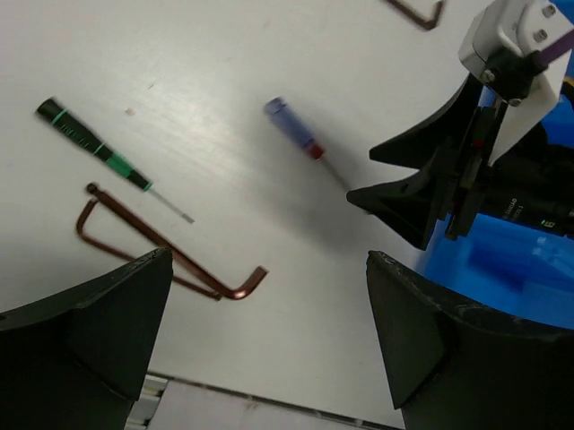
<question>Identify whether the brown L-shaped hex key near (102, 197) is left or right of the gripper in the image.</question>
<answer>To line up with the brown L-shaped hex key near (102, 197), the gripper must shift left.</answer>
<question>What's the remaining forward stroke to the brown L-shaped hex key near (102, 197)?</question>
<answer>The approach-axis offset between the TCP and the brown L-shaped hex key near (102, 197) is 116 millimetres.</answer>
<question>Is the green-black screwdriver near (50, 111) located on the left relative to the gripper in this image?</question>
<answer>yes</answer>
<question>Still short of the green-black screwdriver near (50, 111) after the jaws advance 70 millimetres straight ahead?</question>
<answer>yes</answer>
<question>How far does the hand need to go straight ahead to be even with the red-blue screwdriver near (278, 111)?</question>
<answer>Measured along the approach axis, the fingertips are short of the red-blue screwdriver near (278, 111) by 221 millimetres.</answer>
